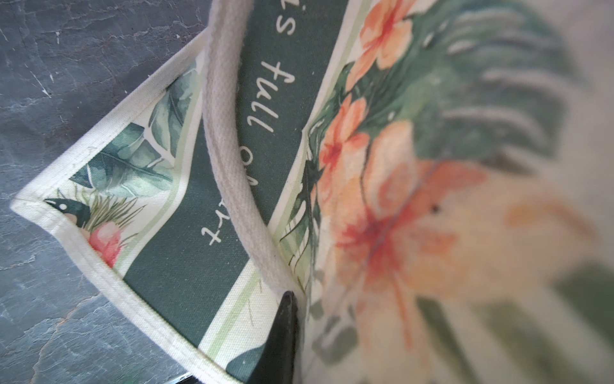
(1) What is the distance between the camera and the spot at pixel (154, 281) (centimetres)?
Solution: Close to 17.0 cm.
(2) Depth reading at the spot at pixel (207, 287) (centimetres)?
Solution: 16.0 cm.
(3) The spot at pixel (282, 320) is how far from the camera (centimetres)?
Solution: Depth: 7.8 cm.
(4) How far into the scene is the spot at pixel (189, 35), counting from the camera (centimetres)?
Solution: Roughly 21.4 cm.
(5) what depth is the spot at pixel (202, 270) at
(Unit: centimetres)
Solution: I'd say 16.2 cm.
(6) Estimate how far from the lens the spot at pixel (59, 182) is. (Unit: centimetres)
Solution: About 17.8 cm from the camera.
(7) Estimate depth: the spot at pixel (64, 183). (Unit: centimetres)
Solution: Approximately 17.8 cm.
